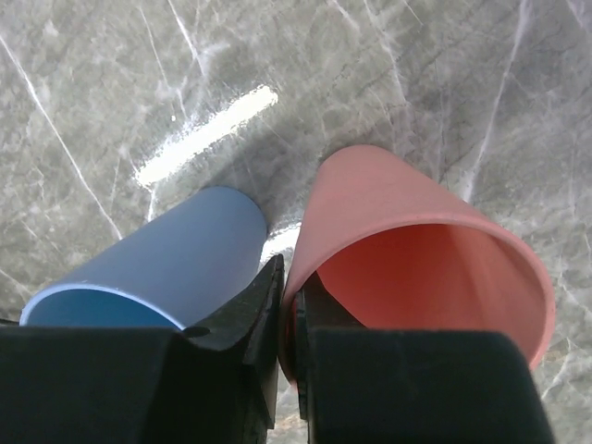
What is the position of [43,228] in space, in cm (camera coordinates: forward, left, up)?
(28.6, 20.7, -0.6)

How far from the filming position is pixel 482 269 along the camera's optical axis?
0.467 feet

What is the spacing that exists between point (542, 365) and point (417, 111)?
0.720 ft

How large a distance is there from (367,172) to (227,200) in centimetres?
10.5

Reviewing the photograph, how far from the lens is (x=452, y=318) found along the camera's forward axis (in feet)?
0.488

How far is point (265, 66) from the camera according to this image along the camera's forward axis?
20.6 cm

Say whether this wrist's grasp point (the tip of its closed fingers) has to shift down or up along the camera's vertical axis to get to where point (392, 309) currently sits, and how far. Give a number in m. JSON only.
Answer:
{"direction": "down", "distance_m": 0.023}

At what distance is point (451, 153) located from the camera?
0.213m

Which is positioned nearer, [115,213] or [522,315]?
[522,315]

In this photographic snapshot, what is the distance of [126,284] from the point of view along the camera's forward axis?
129 mm

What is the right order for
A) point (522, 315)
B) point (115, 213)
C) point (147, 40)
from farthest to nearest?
1. point (115, 213)
2. point (147, 40)
3. point (522, 315)

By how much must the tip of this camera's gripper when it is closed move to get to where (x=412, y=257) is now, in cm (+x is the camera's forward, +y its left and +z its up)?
(4.2, -6.3, -0.1)

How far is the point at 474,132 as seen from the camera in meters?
0.206

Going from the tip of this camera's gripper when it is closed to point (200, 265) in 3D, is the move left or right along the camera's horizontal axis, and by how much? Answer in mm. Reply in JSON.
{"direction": "left", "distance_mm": 40}

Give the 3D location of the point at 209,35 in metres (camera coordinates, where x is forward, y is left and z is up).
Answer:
(0.203, 0.052, 0.104)

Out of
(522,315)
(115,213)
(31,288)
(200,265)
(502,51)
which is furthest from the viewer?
(31,288)

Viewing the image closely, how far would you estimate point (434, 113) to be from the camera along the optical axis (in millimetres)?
204

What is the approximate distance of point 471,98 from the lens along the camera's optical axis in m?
0.198

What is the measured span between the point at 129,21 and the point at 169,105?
0.162 ft

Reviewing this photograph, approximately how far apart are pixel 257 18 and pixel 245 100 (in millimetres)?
45

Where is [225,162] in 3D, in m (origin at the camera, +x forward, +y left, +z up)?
(0.237, 0.050, 0.038)

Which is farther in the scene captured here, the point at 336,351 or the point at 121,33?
the point at 121,33

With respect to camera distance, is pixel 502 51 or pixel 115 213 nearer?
pixel 502 51

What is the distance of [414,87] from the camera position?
0.655 ft

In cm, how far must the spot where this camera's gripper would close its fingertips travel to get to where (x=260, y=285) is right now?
4.1

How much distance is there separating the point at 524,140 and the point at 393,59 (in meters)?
0.087

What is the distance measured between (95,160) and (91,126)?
0.94 inches
